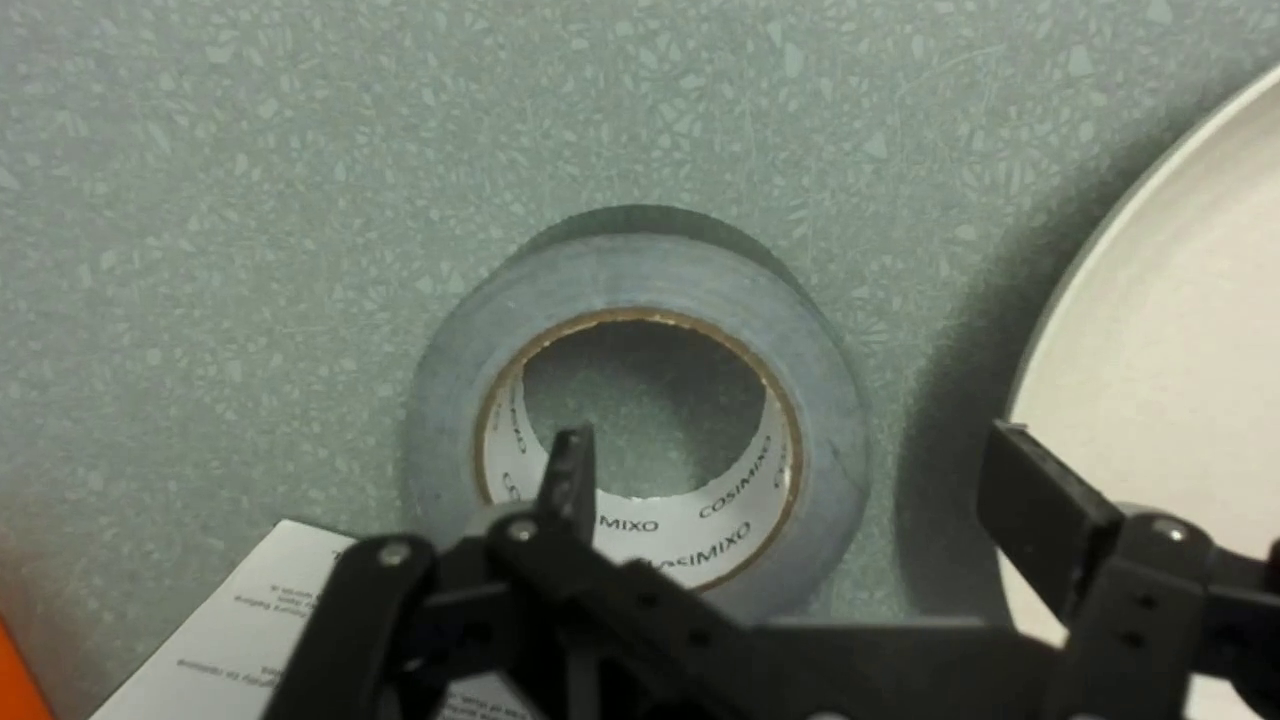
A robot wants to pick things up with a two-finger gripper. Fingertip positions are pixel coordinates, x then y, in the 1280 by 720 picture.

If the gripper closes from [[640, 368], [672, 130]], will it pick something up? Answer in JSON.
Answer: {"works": true}

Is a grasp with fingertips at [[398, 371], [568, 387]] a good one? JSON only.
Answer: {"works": true}

